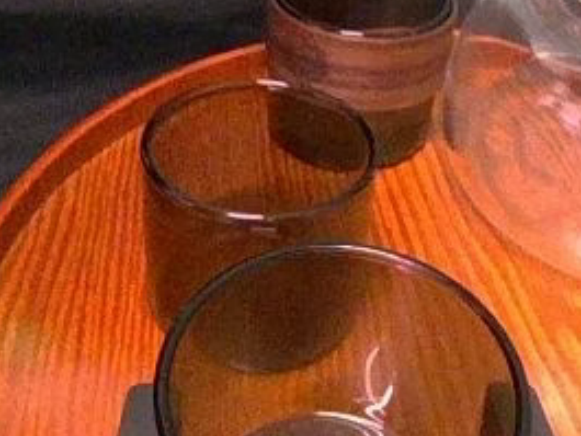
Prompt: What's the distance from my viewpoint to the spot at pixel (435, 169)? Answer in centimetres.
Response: Maybe 33 centimetres.

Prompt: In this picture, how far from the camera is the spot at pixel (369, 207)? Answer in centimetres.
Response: Its depth is about 24 centimetres.

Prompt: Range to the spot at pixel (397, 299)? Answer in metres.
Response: Its depth is about 0.19 metres.

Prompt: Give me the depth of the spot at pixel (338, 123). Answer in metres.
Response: I'd estimate 0.26 metres.

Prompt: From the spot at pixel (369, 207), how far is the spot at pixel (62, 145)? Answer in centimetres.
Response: 13 centimetres or so.

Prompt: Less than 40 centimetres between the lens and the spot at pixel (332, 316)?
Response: Yes

